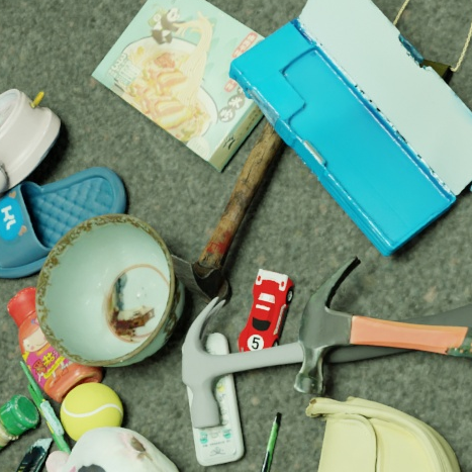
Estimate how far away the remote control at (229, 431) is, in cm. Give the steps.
Opposite edges: (208, 334), (228, 463)
True size parallel to the image plane: about 13.5 cm
Size in the image = sqrt((228 - 208)^2 + (463 - 334)^2) = 131 px
Focal length: about 930 px
Depth = focal length * true size / size in the image = 930 * 13.5 / 131 = 95.8 cm
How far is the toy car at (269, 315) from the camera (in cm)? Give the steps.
Opposite edges: (278, 272), (255, 350)
True size parallel to the image plane: about 8.3 cm
Size in the image = sqrt((278 - 255)^2 + (350 - 272)^2) = 81 px
Depth = focal length * true size / size in the image = 930 * 8.3 / 81 = 95.3 cm
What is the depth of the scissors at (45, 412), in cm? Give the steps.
Opposite edges: (21, 360), (67, 452)
True size parallel to the image plane: about 11.1 cm
Size in the image = sqrt((67 - 21)^2 + (452 - 360)^2) = 103 px
Depth = focal length * true size / size in the image = 930 * 11.1 / 103 = 100.2 cm
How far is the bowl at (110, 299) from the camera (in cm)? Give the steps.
Opposite edges: (110, 214), (110, 367)
True size parallel to the image plane: about 16.1 cm
Size in the image = 367 - 214 = 153 px
Depth = focal length * true size / size in the image = 930 * 16.1 / 153 = 97.9 cm
